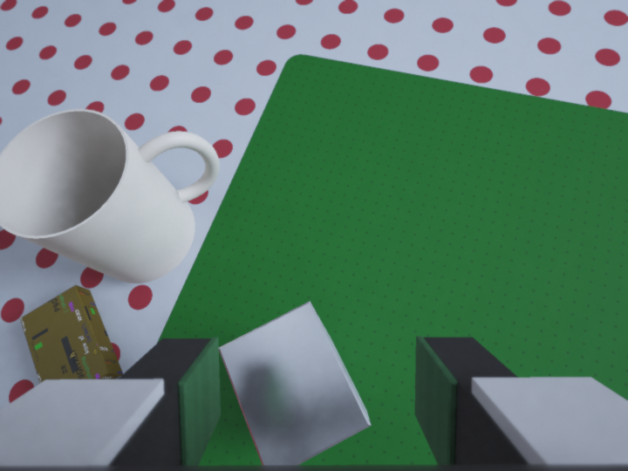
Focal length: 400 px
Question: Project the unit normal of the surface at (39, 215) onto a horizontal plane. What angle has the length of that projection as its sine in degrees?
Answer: 89

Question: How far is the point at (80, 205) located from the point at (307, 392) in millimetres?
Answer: 240

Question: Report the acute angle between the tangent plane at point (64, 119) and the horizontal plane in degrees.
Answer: 90

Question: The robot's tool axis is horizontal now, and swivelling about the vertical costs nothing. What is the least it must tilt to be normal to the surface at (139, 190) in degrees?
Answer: 0

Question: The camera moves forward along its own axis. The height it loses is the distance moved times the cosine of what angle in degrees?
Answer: 22

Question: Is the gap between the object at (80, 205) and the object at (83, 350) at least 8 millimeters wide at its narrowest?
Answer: Yep.

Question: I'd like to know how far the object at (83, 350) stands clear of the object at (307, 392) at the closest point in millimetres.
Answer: 108

